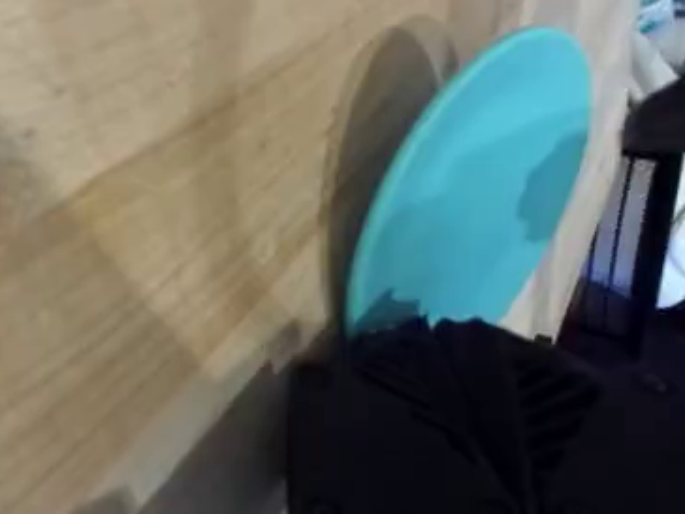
- At what distance from the camera does the turquoise plate at x=477, y=174 appear?
(A) 20.5 centimetres
(B) 5.7 centimetres
(C) 10.8 centimetres
- (A)
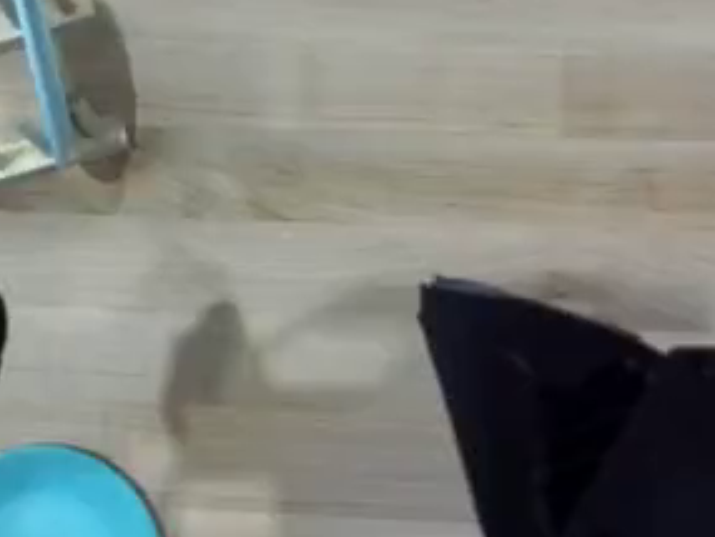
- At what distance from the camera does the point at x=277, y=427 appear?
(A) 43.1 centimetres
(B) 91.9 centimetres
(C) 196.1 centimetres
(D) 20.2 centimetres
- (A)
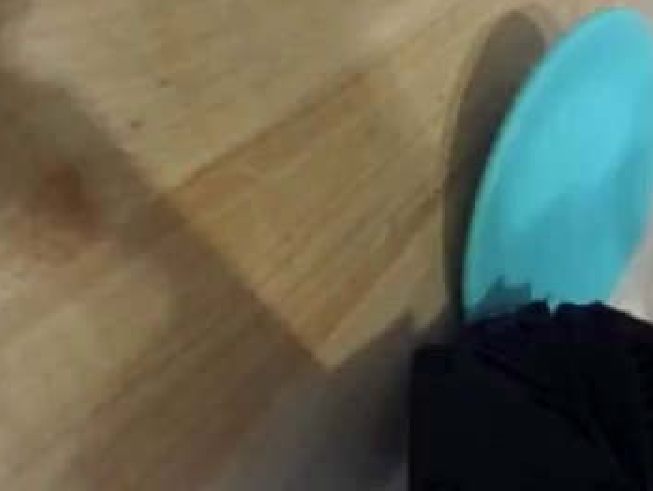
- At what distance from the camera does the point at x=103, y=386 appear?
(A) 15.7 centimetres
(B) 9.5 centimetres
(C) 26.2 centimetres
- (B)
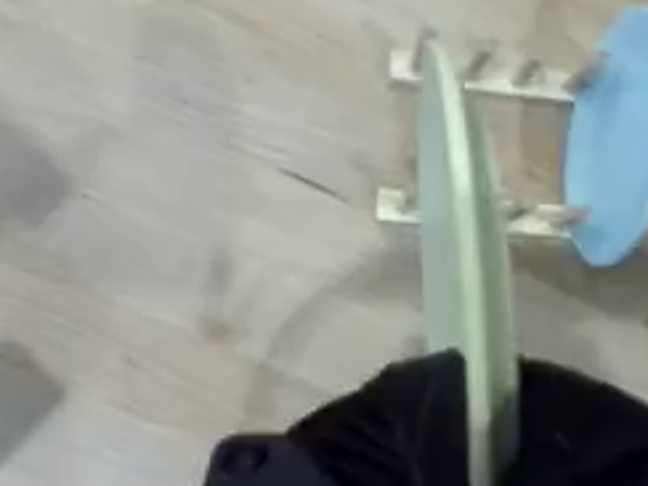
- At what distance from the camera does the point at x=165, y=205 appear?
(A) 27.4 centimetres
(B) 8.7 centimetres
(C) 48.6 centimetres
(D) 15.5 centimetres
- (C)
